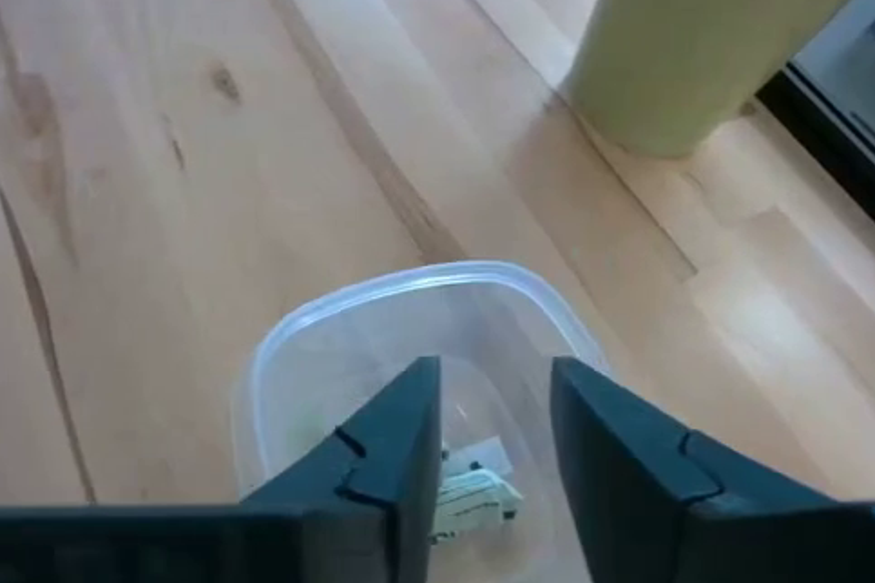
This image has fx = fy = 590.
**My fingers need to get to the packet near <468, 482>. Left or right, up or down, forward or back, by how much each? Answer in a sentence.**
The fingertips will meet the packet near <468, 482> after a gripper-frame move of 0.006 m left, 0.058 m down and 0.046 m forward.

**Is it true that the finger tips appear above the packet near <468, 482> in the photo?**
Yes.

